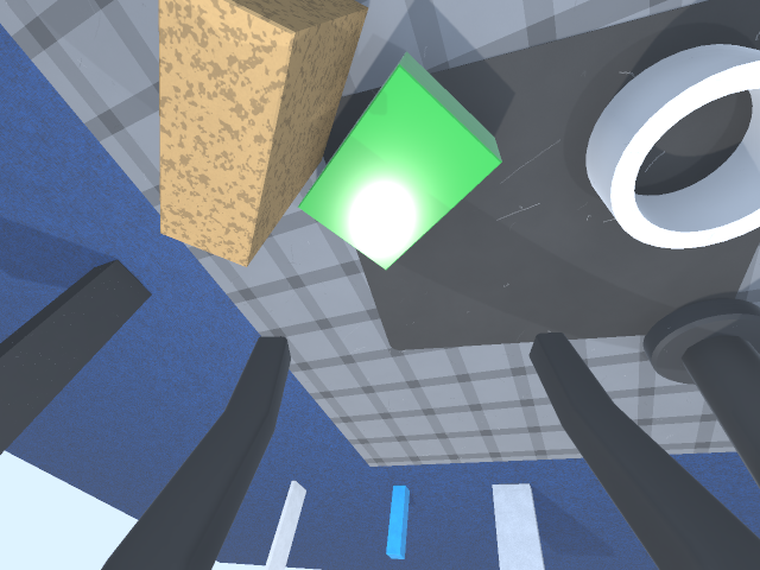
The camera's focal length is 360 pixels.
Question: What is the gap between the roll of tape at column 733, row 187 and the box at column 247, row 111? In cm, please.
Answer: About 15.2 centimetres.

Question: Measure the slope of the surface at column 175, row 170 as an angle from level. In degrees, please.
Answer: About 0 degrees.

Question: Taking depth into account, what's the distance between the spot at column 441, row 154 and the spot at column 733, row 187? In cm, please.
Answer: About 17.9 centimetres.

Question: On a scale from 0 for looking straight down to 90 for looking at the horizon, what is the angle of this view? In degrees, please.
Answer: About 41 degrees.

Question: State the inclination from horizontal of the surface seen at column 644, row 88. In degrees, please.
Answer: About 90 degrees.

